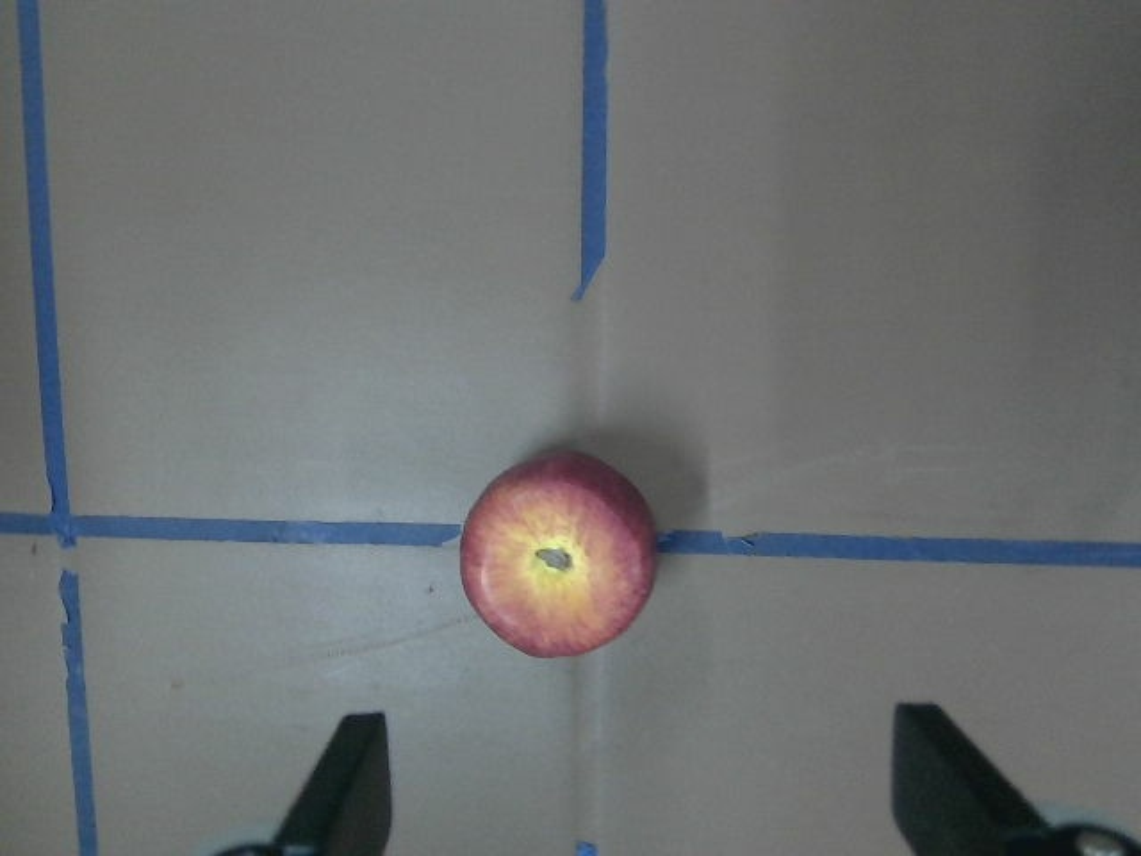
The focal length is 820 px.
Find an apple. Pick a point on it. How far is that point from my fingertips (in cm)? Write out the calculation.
Where the fingertips would meet: pixel (637, 732), depth ~ 16.0 cm
Apple: pixel (557, 543), depth ~ 28.7 cm
Ahead = object depth - fingertip depth = 28.7 - 16.0 = 12.7 cm
Right of the fingertips ~ -1.9 cm
Down from the fingertips ~ -1.8 cm
Total distance = sqrt(ahead**2 + right**2 + down**2) = sqrt(12.7**2 + (-1.9)**2 + (-1.8)**2) = 13.0 cm
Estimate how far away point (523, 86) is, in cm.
32.7
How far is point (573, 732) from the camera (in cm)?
35.6
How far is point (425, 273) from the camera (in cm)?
34.0
